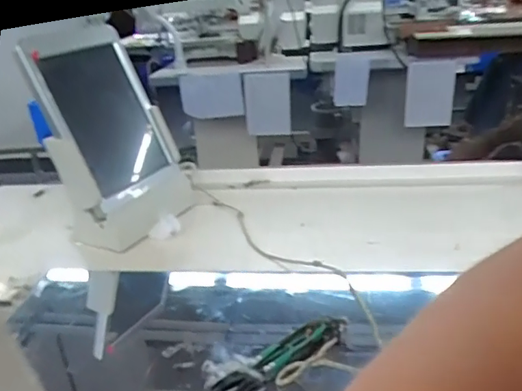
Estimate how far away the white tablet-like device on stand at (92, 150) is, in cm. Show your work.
Edges: (67, 29), (135, 245)
Actual span: about 27.9 cm
Apparent span = sqrt((135 - 67)^2 + (245 - 29)^2) = 226 px
Focal length: about 510 px
Depth = focal length * actual span / apparent span = 510 * 27.9 / 226 = 63.0 cm
